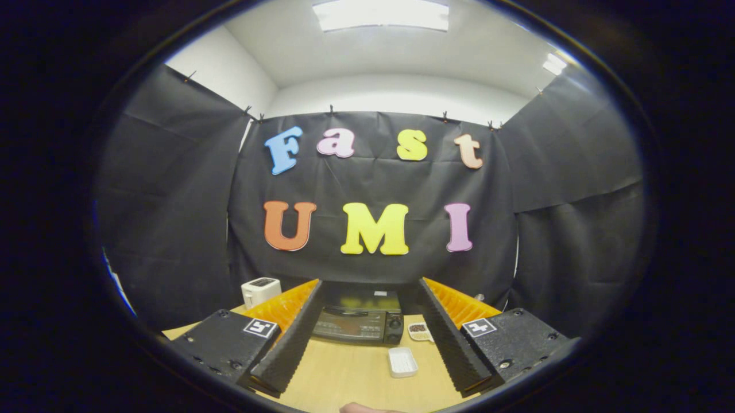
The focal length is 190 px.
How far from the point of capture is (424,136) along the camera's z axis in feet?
3.372

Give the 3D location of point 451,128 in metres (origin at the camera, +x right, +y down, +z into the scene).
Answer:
(0.532, -0.637, 1.055)

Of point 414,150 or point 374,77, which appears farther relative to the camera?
point 374,77

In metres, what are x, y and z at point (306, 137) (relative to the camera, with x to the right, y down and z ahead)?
(-0.408, -0.517, 1.012)

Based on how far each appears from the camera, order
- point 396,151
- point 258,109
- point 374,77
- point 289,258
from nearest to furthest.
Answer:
point 289,258 < point 396,151 < point 258,109 < point 374,77

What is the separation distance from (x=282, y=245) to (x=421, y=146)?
1.003 m

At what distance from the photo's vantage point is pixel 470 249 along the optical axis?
2.883 feet

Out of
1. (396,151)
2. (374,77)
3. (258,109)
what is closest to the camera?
(396,151)

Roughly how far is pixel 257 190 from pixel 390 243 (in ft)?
2.693

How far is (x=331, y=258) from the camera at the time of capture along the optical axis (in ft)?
2.857

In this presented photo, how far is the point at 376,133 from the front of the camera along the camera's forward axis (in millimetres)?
1021

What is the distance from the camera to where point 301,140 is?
1006 mm

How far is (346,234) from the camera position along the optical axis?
0.906 meters

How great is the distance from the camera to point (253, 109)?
121.2 centimetres

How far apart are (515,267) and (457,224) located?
1.835 ft

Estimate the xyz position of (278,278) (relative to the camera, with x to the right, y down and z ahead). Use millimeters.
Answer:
(-499, 416, 819)

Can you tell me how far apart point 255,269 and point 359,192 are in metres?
0.761

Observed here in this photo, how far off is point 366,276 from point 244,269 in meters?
0.701

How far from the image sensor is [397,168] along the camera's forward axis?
0.983m

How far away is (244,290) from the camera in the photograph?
22.07 inches

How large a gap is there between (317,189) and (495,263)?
44.15 inches

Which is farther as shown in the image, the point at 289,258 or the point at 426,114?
the point at 426,114

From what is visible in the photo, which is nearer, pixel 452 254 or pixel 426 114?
pixel 452 254
